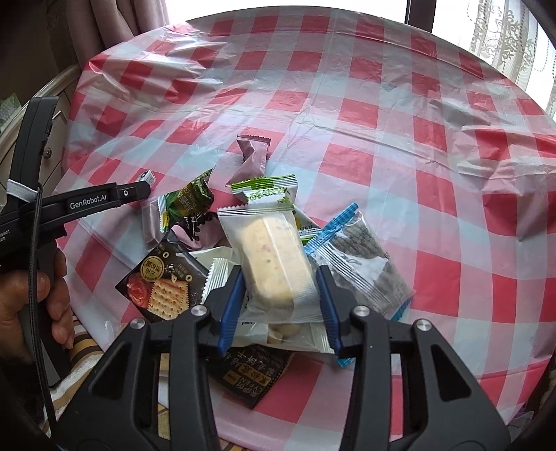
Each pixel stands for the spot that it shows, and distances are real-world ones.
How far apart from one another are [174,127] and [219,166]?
146 millimetres

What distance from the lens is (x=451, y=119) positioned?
0.783ft

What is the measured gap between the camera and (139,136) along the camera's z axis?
0.29 m

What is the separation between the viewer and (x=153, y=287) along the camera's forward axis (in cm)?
12.1

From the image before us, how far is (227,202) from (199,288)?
0.10 m

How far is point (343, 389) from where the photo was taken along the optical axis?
112 millimetres

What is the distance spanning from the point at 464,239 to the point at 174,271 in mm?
274

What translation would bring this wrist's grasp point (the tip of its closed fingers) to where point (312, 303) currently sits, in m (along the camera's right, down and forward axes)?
(0.016, 0.009, -0.023)

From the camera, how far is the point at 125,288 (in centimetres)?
11.7

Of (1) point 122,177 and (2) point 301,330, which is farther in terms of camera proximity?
(1) point 122,177

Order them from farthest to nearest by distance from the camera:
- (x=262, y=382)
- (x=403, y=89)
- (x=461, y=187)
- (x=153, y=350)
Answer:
(x=403, y=89) > (x=461, y=187) > (x=262, y=382) > (x=153, y=350)

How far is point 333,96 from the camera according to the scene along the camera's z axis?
11.63 inches

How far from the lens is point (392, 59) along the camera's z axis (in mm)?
277

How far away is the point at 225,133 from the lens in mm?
271

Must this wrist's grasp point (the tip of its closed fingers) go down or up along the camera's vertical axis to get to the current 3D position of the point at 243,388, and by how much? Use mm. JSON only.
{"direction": "down", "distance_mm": 73}

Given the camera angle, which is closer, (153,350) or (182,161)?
(153,350)

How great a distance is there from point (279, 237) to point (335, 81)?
0.32 m

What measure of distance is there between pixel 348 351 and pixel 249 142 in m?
0.21

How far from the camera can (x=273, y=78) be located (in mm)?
335

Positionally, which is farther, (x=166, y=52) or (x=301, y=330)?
(x=166, y=52)

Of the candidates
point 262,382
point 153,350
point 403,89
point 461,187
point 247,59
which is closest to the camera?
point 153,350

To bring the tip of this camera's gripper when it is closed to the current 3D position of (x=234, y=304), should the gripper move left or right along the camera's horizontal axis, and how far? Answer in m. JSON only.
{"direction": "left", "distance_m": 0.022}

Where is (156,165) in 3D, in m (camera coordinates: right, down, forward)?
(-0.166, -0.068, 0.247)

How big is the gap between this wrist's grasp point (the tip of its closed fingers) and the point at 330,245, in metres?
0.04

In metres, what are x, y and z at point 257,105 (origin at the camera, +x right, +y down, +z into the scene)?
(-0.037, -0.177, 0.307)

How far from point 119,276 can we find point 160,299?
9.4 cm

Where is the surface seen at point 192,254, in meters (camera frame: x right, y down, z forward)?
(-0.067, 0.029, 0.153)
